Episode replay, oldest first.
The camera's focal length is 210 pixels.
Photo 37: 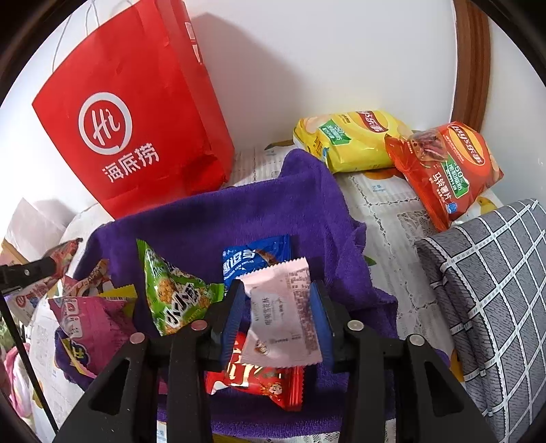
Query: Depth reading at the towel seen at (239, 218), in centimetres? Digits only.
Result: 21.0
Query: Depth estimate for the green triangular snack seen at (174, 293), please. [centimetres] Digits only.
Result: 13.3
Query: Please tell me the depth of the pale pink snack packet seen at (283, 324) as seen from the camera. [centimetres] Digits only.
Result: 11.5
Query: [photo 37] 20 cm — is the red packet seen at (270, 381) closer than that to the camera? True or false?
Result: True
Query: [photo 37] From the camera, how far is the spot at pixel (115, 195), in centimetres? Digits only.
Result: 23.8
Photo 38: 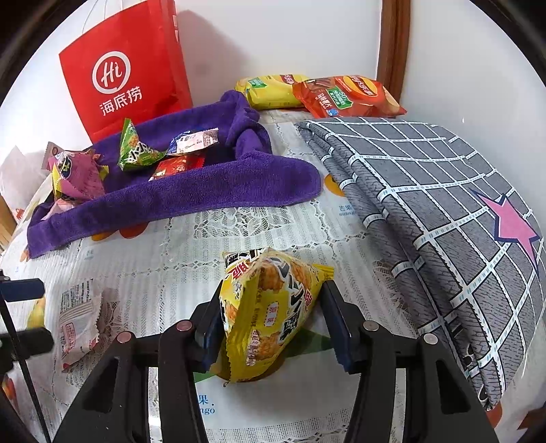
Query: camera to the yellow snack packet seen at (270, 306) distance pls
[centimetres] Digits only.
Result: 7.3
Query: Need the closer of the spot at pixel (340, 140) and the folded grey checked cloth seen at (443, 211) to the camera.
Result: folded grey checked cloth seen at (443, 211)
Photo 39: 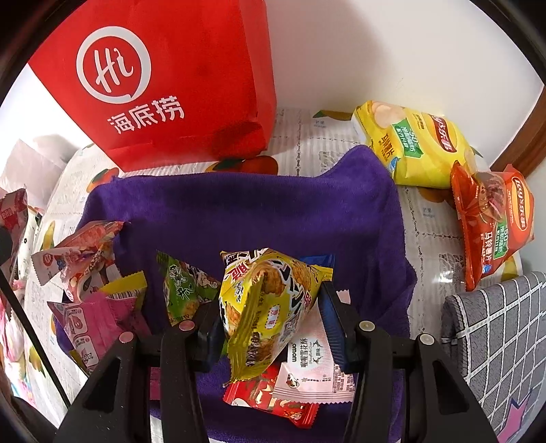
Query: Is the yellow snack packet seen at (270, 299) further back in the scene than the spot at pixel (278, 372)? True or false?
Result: False
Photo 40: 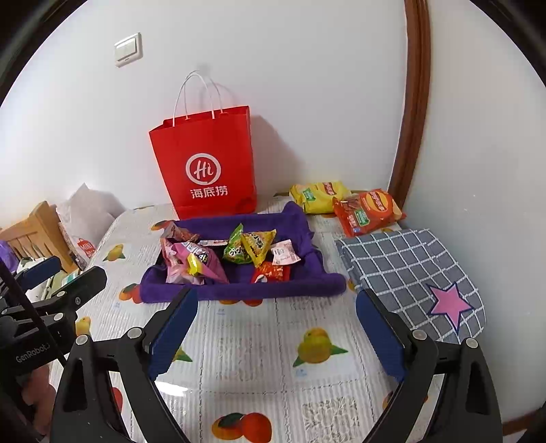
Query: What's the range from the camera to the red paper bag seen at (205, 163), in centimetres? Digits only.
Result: 43.9
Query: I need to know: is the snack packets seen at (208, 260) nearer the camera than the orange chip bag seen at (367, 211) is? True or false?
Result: True
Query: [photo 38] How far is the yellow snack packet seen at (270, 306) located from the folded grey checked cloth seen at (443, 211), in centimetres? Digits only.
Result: 14.2
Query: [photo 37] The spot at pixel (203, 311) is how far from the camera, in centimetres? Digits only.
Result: 14.4
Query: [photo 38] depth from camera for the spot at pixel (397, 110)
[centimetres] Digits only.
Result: 28.5
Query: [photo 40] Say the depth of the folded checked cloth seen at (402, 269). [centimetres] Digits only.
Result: 36.5
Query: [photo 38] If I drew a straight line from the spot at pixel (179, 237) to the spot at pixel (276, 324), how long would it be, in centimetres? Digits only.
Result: 11.0
